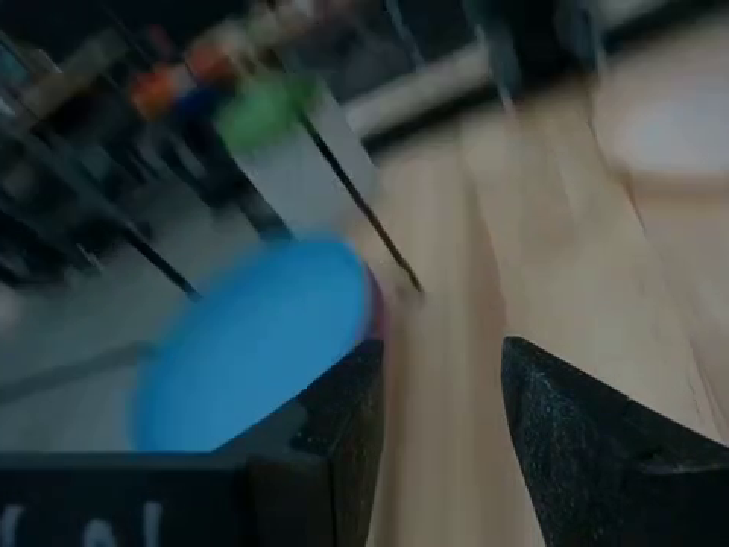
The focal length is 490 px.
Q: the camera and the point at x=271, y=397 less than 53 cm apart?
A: Yes
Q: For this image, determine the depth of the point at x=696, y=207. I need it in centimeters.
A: Estimated at 32.9 cm.
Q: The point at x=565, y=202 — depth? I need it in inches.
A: Close to 15.7 in.
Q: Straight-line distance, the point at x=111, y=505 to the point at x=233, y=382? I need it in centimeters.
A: Roughly 33.1 cm.
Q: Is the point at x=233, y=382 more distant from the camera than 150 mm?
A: Yes
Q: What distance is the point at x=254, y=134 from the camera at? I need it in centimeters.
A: The camera is 50.7 cm from the point at x=254, y=134.
